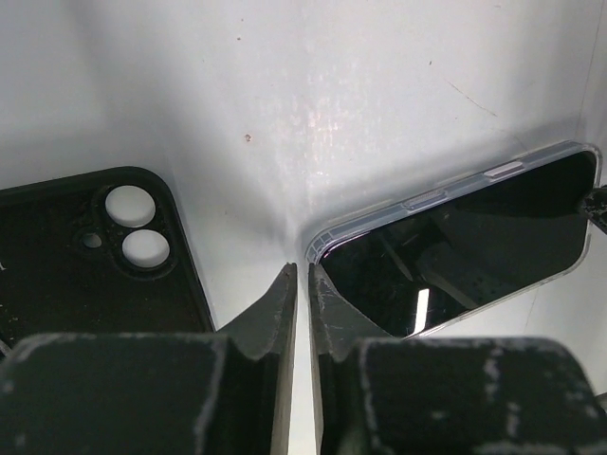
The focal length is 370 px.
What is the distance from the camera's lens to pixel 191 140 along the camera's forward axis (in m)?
0.130

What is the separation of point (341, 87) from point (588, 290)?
0.684ft

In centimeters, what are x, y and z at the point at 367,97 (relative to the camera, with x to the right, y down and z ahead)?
(2.4, -4.9, 14.0)

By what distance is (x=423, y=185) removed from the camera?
0.163 meters

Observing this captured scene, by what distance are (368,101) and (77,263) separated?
0.403ft

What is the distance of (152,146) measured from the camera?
0.127 meters

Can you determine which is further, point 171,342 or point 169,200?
point 169,200

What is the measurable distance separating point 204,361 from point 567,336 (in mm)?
285

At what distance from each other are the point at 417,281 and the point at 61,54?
16.2 cm

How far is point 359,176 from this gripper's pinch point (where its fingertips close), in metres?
0.046

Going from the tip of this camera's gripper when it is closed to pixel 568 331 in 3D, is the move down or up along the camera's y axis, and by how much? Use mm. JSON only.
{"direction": "down", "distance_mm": 51}

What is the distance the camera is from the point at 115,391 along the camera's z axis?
3.1 centimetres

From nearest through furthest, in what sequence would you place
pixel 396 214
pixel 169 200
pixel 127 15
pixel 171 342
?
pixel 171 342 → pixel 127 15 → pixel 169 200 → pixel 396 214

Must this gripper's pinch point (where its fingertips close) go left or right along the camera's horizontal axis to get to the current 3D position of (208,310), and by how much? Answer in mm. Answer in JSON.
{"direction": "left", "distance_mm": 38}

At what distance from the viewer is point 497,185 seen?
0.166m

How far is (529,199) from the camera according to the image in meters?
0.174

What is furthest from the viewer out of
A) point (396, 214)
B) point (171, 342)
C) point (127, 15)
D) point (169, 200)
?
point (396, 214)

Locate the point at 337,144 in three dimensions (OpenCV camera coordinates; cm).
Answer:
(1.3, -3.2, 14.4)

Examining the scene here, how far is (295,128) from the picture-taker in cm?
13.8

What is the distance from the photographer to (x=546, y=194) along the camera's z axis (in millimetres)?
175

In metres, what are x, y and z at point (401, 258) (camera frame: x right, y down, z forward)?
(0.044, 0.014, 0.167)

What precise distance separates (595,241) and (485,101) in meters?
0.123

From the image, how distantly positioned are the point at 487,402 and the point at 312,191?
12.3cm

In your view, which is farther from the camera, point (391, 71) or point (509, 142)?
point (509, 142)

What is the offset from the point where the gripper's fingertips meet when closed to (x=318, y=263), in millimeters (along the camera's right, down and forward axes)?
(8, -2, 7)

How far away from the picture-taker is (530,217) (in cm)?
17.9
